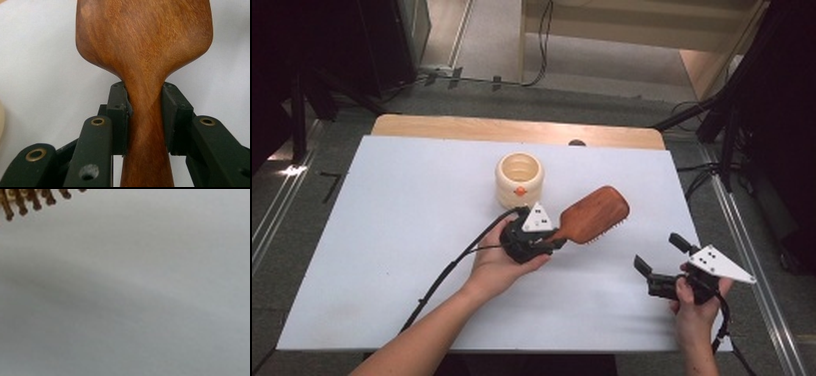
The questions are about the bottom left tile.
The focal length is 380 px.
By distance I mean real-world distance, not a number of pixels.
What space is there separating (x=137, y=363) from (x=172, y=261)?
8.9cm

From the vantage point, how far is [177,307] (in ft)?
0.726

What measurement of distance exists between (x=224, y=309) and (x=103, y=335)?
0.235ft

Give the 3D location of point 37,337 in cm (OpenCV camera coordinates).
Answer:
(-4.8, 3.0, 20.7)

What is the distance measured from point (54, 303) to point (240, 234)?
147 millimetres

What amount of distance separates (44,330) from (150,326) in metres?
0.059

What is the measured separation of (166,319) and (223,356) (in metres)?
0.037

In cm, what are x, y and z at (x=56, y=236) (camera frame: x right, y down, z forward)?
(-5.3, -3.5, 28.7)

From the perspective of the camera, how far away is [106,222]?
0.300m

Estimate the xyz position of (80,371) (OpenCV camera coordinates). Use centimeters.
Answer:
(-2.2, 4.4, 18.9)

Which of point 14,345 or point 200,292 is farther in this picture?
point 200,292

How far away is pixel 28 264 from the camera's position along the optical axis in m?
0.260

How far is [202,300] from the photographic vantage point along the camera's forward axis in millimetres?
225

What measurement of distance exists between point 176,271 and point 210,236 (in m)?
0.052

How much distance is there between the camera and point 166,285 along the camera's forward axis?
0.237 meters

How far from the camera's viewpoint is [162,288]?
9.22 inches

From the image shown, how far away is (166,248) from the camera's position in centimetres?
26.8

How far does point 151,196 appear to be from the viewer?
334mm

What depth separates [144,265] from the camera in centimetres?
25.3
